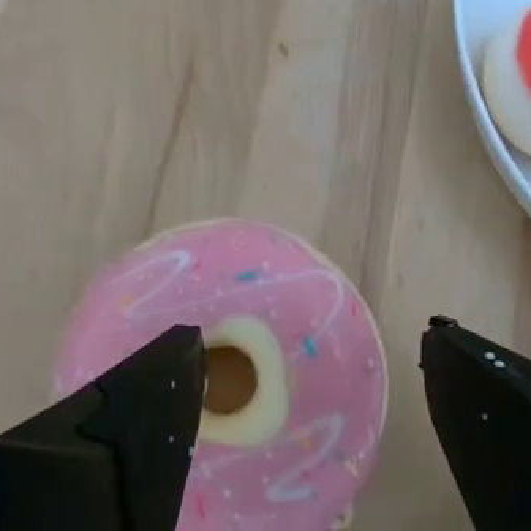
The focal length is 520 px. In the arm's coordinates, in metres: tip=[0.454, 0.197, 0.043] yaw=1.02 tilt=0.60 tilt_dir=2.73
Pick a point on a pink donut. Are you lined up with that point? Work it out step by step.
Pink donut: at (223, 271)
Where the gripper would land if lowered straight down: (314, 338)
Error right in the image ≈ -0.020 m
Error up in the image ≈ 0.016 m
Image right, in the arm's axes = (cos(yaw), sin(yaw)) = (cos(1.02), sin(1.02)) = (0.523, 0.852)
Image up, in the arm's axes = (-sin(yaw), cos(yaw)) = (-0.852, 0.523)
Move = error right × image right + error up × image up = -0.020 × (0.523, 0.852) + 0.016 × (-0.852, 0.523) = (-0.024, -0.009) m
Target = tip + move = (0.454, 0.197) + (-0.024, -0.009) = (0.430, 0.188) m
Distance to move = √((-0.024)² + (-0.009)²) = 0.026 m
Lined up (within 0.02 m)? 0.026 ≥ 0.02, so no
